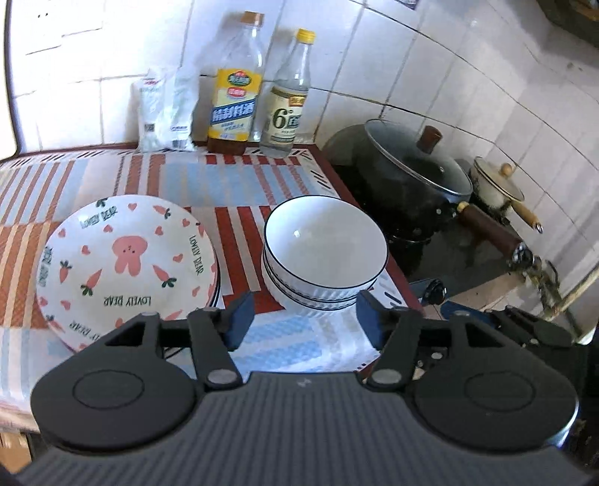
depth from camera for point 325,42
The depth is 43.7 cm.
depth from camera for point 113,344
The depth is 7.0 cm.
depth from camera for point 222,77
The depth is 38.3 cm.
